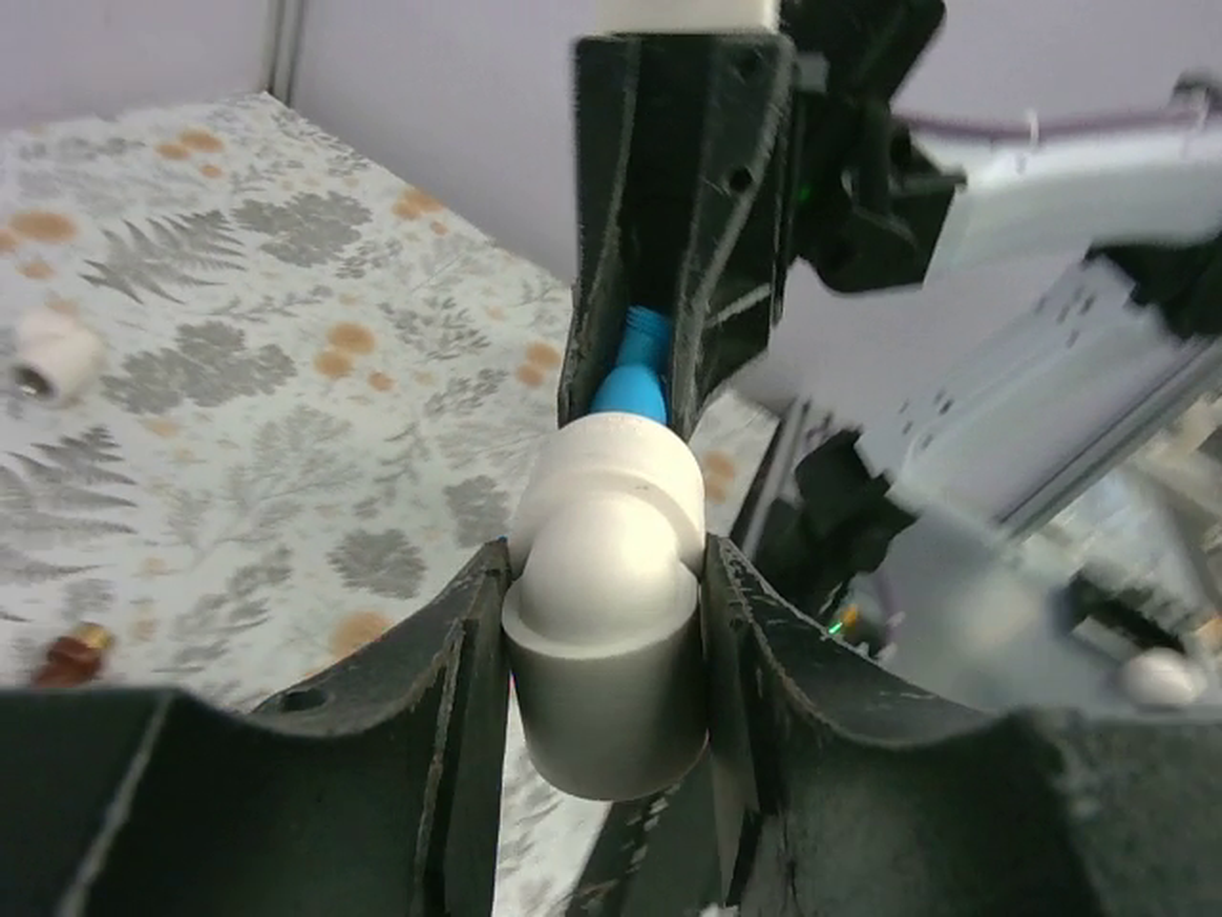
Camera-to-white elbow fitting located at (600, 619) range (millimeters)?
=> 115 millimeters
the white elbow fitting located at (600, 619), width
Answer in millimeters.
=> 32 millimeters
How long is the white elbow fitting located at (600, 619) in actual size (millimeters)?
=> 70 millimeters
